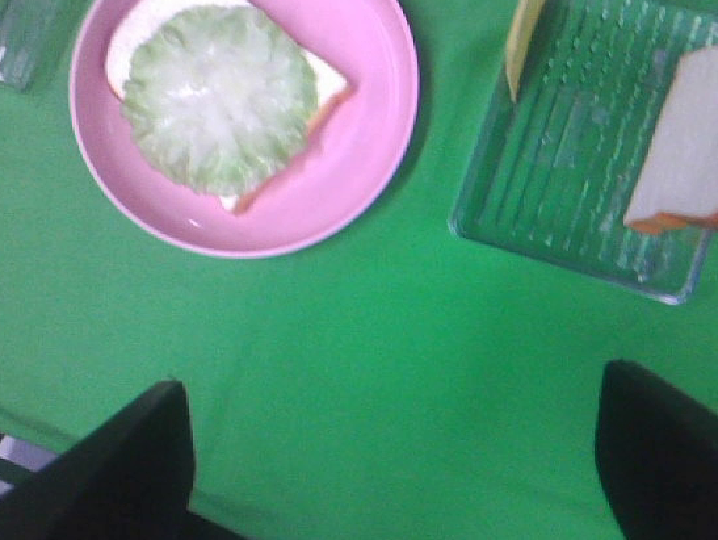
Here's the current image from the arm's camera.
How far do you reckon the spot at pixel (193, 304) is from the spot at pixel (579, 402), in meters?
0.244m
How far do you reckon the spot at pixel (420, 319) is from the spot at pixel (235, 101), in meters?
0.172m
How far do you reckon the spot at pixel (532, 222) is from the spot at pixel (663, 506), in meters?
0.317m
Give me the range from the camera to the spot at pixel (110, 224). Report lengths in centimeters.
42.4cm
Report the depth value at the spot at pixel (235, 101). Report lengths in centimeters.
39.1cm
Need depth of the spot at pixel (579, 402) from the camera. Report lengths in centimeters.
39.4cm
